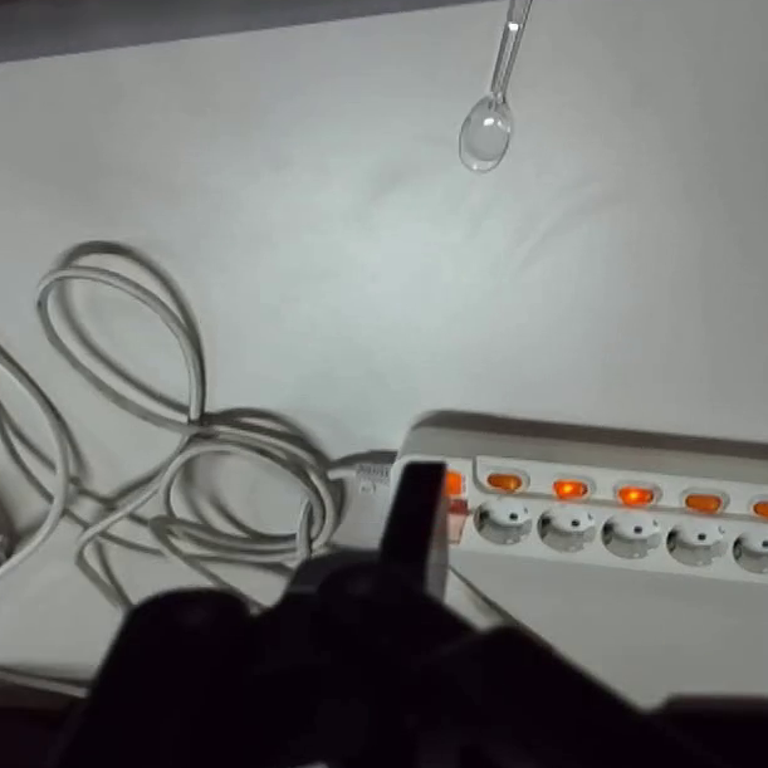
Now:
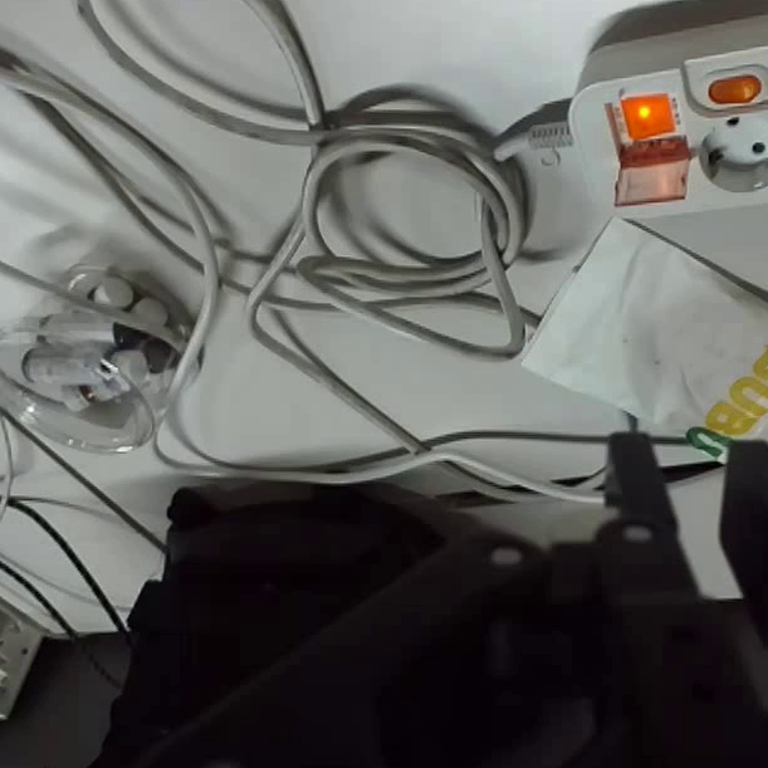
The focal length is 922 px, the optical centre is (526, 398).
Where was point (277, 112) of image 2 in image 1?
[165, 403]
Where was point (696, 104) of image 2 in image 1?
[478, 484]
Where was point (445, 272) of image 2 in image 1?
[261, 544]
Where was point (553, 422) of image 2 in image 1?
hidden
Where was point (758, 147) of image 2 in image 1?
[513, 516]
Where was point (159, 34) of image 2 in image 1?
[90, 329]
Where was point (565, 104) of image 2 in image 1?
[387, 455]
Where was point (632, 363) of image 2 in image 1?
hidden
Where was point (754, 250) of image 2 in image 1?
[498, 578]
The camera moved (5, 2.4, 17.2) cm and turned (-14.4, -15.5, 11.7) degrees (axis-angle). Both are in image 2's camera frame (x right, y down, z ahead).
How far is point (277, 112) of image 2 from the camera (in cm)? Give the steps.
Same point in image 1: (165, 403)
Lens distortion: small
Without the rotation = (165, 403) rotated by (14.4, 15.5, -11.7) degrees = (411, 220)
Shift in x = 411 - 277 = 134 px
Pixels from centre = 411 - 526 = -115 px
Depth = (focal length * move right - pixels from centre * move ahead) / shift = (922 * 5 - (-115) * 17.2) / 134 = (4610 - (-1978)) / 134 = 6588 / 134 = 49.2 cm
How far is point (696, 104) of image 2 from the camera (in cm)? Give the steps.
Same point in image 1: (478, 484)
Lens distortion: small
Without the rotation = (478, 484) rotated by (14.4, 15.5, -11.7) degrees = (726, 232)
Shift in y = 232 - 104 = 128 px
Pixels from centre = 232 - 398 = -166 px
Depth = (focal length * move down - pixels from centre * move ahead) / shift = (922 * 2.4 - (-166) * 17.2) / 128 = (2212.8 - (-2855.2)) / 128 = 5068 / 128 = 39.6 cm
